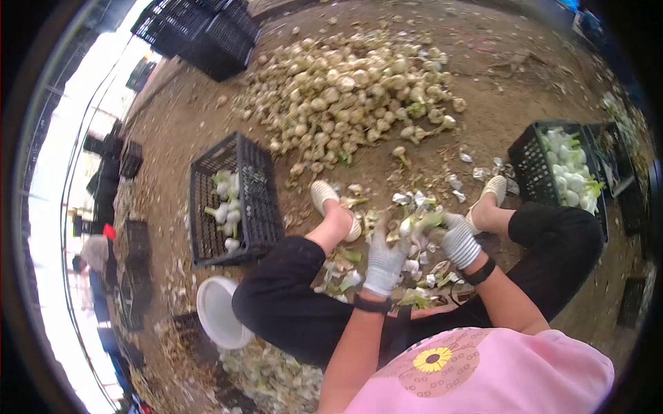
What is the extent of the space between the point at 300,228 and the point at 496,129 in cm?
85.0

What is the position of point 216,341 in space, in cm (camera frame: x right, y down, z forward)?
(-43.8, 45.8, 55.2)

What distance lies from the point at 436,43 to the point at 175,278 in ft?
6.365

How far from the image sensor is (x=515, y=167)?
1.824 feet

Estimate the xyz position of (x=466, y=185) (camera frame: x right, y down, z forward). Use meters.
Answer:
(0.436, -0.094, 0.640)

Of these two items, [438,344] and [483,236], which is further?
[483,236]

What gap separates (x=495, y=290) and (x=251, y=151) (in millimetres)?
823

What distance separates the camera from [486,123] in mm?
622

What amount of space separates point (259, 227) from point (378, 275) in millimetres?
436

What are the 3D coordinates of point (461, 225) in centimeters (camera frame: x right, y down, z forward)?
(21.2, 2.4, 32.8)

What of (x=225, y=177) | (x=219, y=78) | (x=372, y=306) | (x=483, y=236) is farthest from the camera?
(x=219, y=78)

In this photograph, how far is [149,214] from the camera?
1174mm

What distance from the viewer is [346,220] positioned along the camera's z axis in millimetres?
642

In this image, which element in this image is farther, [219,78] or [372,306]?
[219,78]

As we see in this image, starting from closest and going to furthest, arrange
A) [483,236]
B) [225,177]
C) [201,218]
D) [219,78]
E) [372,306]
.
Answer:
[372,306], [483,236], [201,218], [225,177], [219,78]

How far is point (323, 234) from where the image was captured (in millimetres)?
559

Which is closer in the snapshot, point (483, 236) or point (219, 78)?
point (483, 236)

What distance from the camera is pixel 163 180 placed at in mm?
1140

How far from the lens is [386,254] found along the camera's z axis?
0.352 meters

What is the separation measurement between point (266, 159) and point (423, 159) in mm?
608

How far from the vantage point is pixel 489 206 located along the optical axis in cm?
51.2

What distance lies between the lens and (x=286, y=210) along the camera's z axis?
2.579ft

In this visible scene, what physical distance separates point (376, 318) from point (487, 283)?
21.3cm
